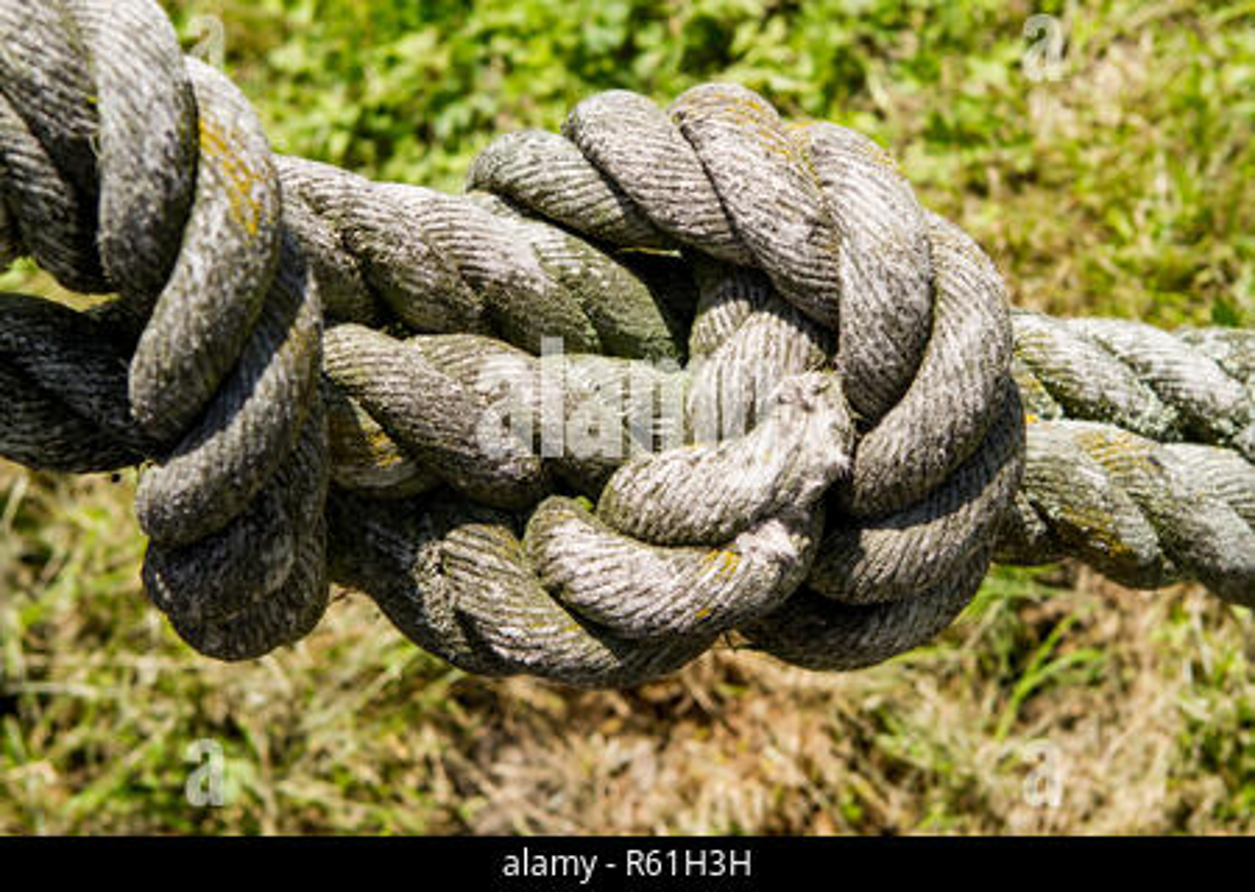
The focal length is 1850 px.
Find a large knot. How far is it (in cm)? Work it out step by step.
Location: (662, 455)
Endpoints: (327, 366), (1019, 422)
Span in the image = √((1019 - 327)² + (422 - 366)²) = 694 px
True span ≈ 20.0 cm
Distance from the camera = focal length · true span / span in the image = 1850 · 20.0 / 694 = 53.3 cm
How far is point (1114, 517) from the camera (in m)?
0.585
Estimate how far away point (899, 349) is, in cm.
52.1
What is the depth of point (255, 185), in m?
0.466
